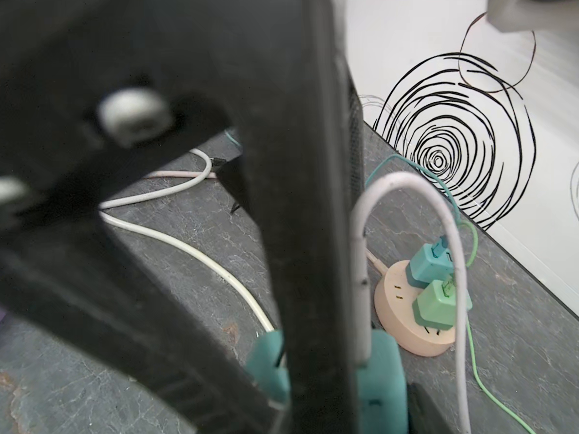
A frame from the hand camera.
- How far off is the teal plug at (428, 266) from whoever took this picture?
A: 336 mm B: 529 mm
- A
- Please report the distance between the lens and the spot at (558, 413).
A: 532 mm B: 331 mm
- B
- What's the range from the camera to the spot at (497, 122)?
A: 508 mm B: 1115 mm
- A
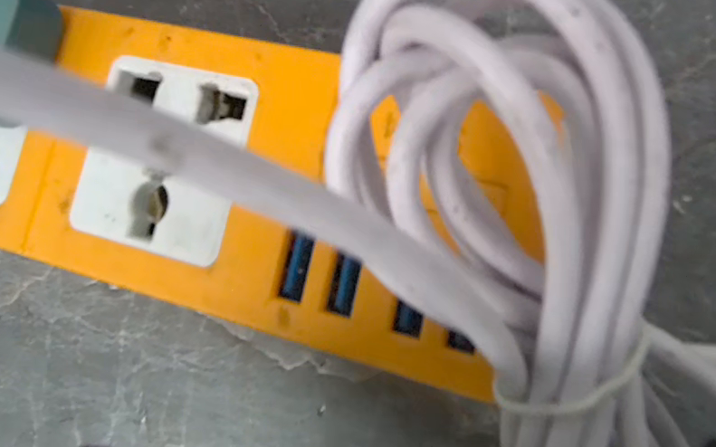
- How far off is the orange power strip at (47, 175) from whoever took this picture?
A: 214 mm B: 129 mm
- B
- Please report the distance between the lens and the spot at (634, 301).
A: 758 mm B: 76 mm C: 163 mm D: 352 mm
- B
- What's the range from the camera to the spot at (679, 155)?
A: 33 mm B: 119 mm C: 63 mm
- B
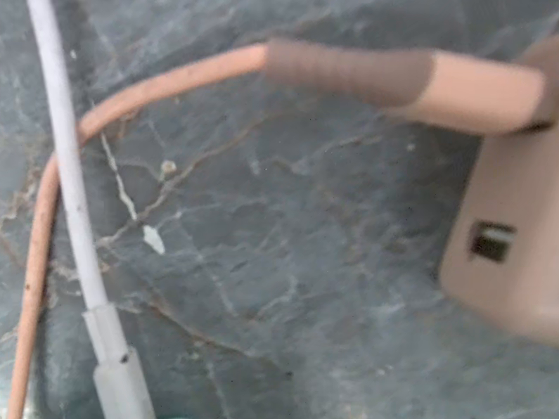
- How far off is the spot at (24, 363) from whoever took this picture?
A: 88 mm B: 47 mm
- A
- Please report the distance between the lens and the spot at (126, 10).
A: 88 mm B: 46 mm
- A
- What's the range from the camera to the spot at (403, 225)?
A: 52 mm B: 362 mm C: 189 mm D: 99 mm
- D
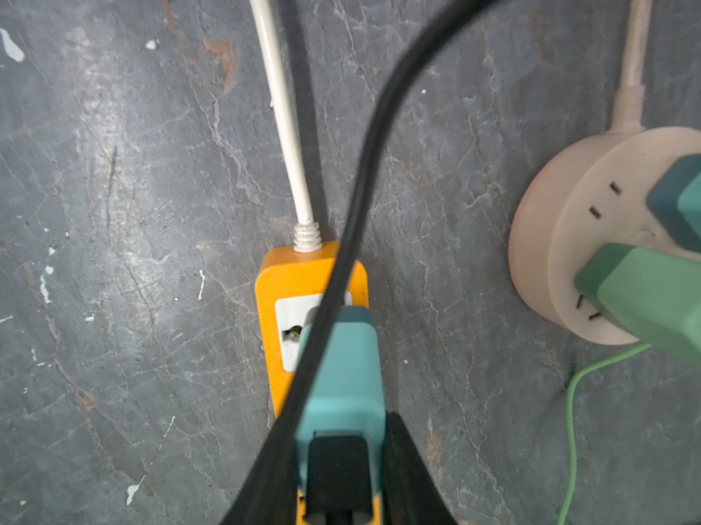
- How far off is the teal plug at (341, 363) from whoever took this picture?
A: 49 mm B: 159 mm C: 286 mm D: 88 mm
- D
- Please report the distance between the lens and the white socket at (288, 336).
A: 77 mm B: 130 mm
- B
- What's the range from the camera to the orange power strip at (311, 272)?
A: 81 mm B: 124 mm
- B
